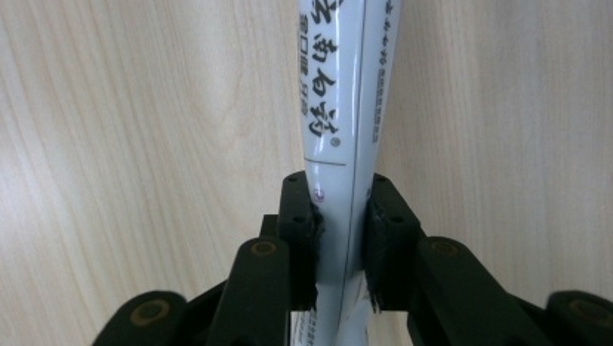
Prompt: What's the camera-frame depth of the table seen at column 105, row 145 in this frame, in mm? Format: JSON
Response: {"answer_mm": 172}

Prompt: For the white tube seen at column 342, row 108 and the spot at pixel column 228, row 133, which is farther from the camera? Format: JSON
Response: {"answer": "spot at pixel column 228, row 133"}

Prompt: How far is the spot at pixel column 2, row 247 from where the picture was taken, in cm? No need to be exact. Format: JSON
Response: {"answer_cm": 20}

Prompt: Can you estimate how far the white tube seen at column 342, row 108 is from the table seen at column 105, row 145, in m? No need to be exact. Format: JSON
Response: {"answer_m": 0.16}

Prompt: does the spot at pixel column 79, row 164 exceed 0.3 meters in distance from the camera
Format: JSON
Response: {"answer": false}

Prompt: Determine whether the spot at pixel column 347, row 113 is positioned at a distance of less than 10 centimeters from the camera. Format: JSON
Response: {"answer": true}

